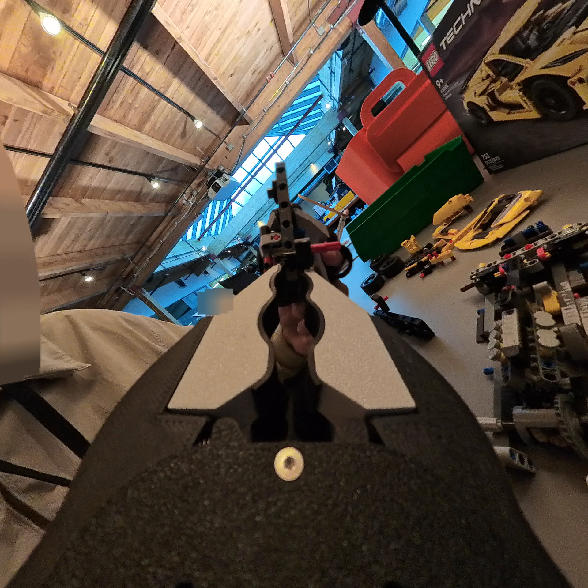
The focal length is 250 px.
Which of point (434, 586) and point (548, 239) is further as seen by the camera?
point (548, 239)

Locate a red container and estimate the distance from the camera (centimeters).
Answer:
[391,134], 66.9 centimeters

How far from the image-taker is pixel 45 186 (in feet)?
8.160

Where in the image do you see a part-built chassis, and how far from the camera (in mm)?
[540,334], 139 mm

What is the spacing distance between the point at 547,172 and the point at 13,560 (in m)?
0.718

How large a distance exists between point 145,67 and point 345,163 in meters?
3.383

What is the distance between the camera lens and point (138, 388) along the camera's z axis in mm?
69

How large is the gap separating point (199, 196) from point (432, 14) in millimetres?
5600

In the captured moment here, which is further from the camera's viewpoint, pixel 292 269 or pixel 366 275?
pixel 366 275

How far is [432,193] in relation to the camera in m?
0.515

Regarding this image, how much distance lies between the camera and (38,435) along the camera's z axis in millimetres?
270

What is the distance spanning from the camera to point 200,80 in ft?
11.373

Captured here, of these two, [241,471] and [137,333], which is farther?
[137,333]

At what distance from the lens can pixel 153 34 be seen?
2569 mm

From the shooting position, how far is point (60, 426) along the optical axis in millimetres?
274

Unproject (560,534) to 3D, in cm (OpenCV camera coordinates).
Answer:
(11.7, 10.5, 10.8)

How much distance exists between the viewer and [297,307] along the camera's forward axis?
256 millimetres

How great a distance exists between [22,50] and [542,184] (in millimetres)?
3468

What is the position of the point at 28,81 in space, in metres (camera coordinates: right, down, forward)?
(-2.291, -1.834, 2.130)
